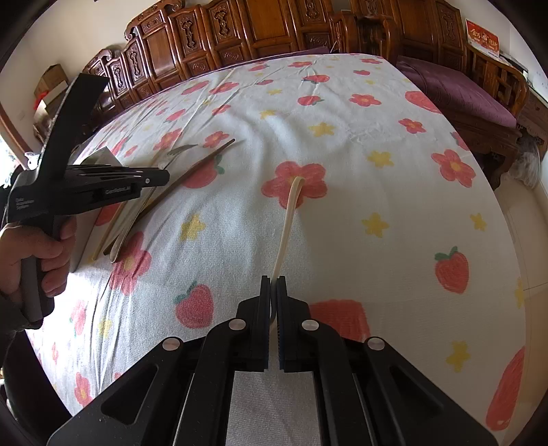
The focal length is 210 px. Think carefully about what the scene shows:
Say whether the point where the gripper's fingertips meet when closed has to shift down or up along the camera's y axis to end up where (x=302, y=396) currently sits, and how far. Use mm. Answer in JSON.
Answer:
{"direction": "down", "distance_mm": 60}

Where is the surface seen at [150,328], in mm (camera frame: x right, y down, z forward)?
(-99, 78, 137)

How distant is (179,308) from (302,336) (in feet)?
0.351

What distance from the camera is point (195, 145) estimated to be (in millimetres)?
250

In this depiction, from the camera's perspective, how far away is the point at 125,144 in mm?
356

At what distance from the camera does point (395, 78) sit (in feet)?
0.873

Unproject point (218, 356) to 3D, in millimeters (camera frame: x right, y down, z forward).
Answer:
(-18, 42, 61)

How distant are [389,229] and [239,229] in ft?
0.372

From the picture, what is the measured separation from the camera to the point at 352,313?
4.52 inches

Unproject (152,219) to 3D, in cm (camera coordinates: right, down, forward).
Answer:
(-12.6, -1.3, 19.7)

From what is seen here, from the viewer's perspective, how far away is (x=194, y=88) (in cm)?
42.1

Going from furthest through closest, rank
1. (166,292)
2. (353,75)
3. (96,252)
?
(353,75) > (96,252) > (166,292)

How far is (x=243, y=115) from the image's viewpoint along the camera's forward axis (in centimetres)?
26.3

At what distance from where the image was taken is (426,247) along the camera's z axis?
0.122 m

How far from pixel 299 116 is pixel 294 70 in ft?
0.707

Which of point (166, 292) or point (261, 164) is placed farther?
point (261, 164)

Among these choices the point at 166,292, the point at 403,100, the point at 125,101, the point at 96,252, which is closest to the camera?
the point at 166,292

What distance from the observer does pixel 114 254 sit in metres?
0.187

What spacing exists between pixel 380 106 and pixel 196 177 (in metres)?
0.249

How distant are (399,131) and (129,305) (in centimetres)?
32.8

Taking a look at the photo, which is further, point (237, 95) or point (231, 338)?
point (237, 95)

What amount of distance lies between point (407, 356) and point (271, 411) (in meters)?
0.089

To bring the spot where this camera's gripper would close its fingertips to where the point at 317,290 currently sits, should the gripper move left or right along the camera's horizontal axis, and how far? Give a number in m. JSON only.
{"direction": "right", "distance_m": 0.027}

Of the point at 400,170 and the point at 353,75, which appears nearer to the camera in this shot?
the point at 400,170

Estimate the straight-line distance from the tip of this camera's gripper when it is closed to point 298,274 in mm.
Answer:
19

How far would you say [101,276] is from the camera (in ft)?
0.580

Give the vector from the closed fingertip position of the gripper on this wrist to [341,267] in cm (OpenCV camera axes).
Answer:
(4.4, -1.3, 0.2)
